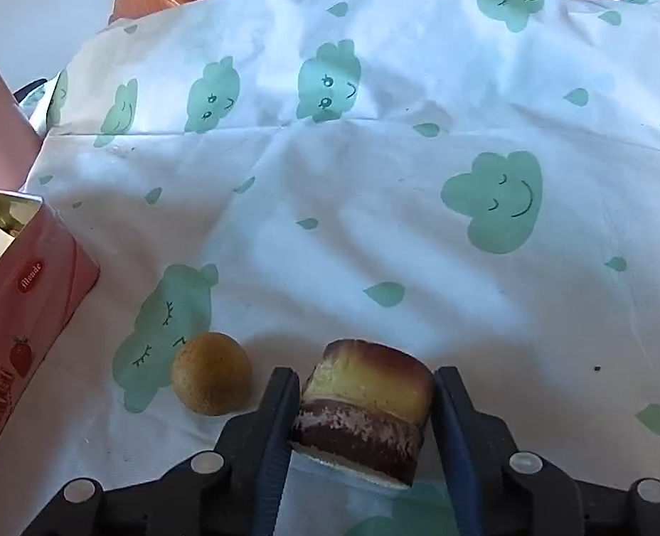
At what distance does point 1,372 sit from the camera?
5.99 inches

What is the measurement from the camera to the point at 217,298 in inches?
6.68

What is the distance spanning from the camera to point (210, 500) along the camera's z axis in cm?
6.9

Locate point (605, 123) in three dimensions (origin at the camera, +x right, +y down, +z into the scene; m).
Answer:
(0.145, -0.078, 0.189)

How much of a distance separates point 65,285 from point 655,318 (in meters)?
0.247

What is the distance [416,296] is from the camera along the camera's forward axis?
149mm

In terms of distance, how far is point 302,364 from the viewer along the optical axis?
14.2 cm

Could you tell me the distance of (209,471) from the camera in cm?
7.4

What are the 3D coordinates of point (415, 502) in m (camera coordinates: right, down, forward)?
(0.023, 0.065, 0.106)

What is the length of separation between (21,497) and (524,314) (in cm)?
20.7

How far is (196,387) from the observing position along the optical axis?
0.417 ft

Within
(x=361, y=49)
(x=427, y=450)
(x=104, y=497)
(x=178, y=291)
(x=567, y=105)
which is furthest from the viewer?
(x=361, y=49)

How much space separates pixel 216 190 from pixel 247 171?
0.019 m

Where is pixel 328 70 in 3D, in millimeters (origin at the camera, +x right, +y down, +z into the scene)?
(-3, -123, 252)

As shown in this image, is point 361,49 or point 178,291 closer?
point 178,291

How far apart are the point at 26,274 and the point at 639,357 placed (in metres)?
0.241

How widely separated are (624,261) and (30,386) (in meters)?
0.260

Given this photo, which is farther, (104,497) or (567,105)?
(567,105)

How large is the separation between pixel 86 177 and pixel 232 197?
0.143 m

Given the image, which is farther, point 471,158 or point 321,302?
point 471,158

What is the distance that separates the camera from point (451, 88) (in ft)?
0.749

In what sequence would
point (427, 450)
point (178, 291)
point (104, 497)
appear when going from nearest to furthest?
point (104, 497)
point (427, 450)
point (178, 291)

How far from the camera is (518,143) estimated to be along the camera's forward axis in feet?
0.642
